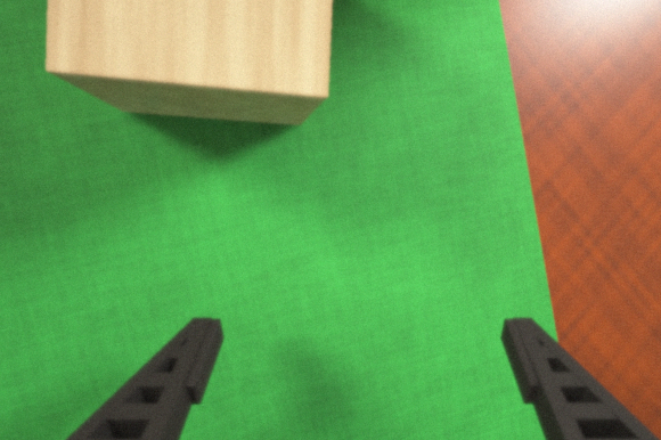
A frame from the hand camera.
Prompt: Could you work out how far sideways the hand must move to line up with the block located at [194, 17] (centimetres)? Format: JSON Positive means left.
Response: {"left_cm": 3.0}

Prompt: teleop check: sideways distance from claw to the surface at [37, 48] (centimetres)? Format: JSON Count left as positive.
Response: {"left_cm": 8.3}

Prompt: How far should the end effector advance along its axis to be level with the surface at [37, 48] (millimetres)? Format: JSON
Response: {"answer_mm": 37}

